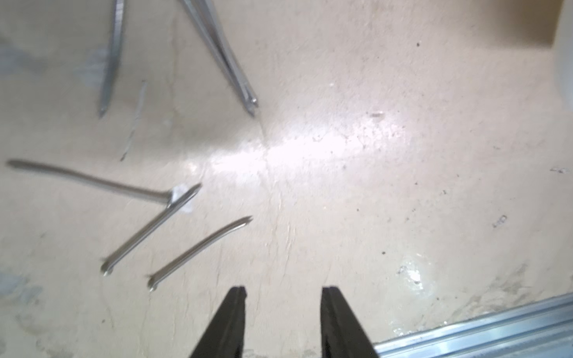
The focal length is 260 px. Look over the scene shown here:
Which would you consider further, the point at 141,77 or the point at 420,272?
the point at 420,272

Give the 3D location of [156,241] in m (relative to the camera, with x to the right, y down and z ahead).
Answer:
(-0.073, 0.032, 0.153)

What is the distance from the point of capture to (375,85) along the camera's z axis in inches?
4.96

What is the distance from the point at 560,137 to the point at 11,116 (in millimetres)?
293

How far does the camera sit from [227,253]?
0.165 metres

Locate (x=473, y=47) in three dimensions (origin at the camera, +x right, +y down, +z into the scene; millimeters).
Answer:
(93, -61, 124)

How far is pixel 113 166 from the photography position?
127 millimetres

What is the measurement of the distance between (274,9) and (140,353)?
0.745ft

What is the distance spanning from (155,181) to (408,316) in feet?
0.733

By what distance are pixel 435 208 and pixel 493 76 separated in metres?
0.081

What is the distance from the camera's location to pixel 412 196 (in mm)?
166

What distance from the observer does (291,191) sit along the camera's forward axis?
149 millimetres

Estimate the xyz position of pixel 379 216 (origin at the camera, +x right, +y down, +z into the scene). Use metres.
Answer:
(0.059, 0.022, 0.170)

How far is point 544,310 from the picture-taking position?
0.870ft

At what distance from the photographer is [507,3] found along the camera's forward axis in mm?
115

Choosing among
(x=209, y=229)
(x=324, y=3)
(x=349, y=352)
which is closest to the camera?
(x=349, y=352)

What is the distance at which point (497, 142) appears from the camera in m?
0.156

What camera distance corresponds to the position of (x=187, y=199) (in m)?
0.142

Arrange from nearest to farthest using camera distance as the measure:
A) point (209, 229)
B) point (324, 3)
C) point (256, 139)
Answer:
point (324, 3) → point (256, 139) → point (209, 229)

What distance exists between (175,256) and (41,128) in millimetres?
88

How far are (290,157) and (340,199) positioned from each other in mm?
42

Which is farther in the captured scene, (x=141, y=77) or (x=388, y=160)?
(x=388, y=160)

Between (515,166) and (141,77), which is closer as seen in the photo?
(141,77)
